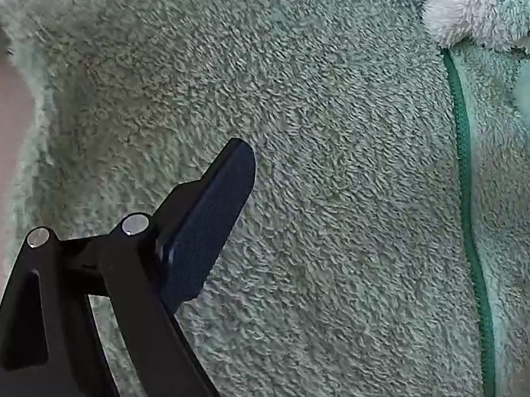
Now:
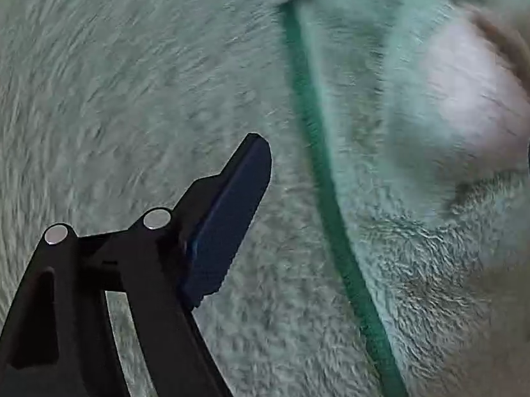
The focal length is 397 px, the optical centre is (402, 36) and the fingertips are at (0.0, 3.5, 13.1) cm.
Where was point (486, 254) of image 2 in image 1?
out of view
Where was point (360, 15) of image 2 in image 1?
[494, 70]
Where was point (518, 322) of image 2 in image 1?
out of view
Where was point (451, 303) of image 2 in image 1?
out of view
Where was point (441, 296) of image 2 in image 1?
out of view
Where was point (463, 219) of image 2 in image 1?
out of view
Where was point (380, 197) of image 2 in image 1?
[501, 207]
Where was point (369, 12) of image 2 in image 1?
[499, 70]
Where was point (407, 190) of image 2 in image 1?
[519, 205]
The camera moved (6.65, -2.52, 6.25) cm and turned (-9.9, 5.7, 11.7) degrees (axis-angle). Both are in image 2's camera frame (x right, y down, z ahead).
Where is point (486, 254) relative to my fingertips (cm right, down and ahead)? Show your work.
In image 1: out of view, so can't triangulate
Depth ~ 19.3 cm
Right of the camera ~ 4.7 cm
Down from the camera ~ 12.1 cm
From the fingertips = (right, down, depth) - fingertips = (4.7, 12.1, 19.3) - (0.0, 3.5, 13.1) = (4.7, 8.6, 6.2) cm
Between the fingers? no
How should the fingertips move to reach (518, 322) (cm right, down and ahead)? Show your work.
In image 1: out of view, so can't triangulate
Depth ~ 18.2 cm
Right of the camera ~ 6.9 cm
Down from the camera ~ 16.9 cm
From the fingertips = (right, down, depth) - fingertips = (6.9, 16.9, 18.2) - (0.0, 3.5, 13.1) = (6.9, 13.4, 5.1) cm
Between the fingers? no
